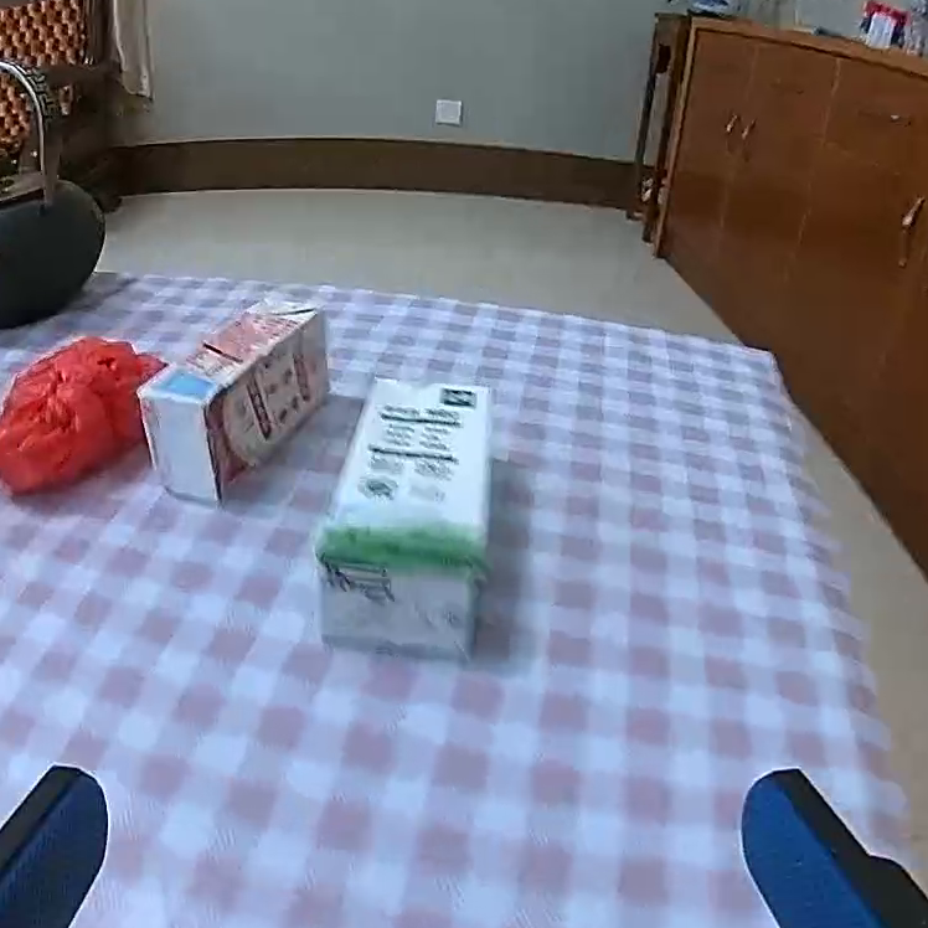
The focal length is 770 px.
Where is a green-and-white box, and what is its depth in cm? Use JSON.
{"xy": [403, 541], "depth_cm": 24.3}
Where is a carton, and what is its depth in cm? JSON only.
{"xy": [217, 412], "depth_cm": 29.8}
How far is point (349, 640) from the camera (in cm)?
25.8
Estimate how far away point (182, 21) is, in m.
1.98
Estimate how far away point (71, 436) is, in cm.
30.7
